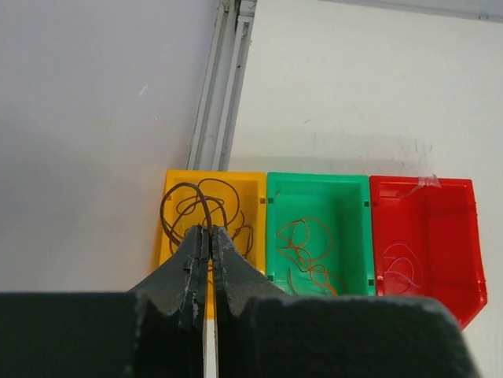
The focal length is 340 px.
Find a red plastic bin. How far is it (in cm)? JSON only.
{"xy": [427, 252], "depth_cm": 45.2}
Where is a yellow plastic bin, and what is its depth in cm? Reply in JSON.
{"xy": [246, 209], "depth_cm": 44.5}
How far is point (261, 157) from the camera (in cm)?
49.5
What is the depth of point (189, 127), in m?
0.520
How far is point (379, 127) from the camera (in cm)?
49.7
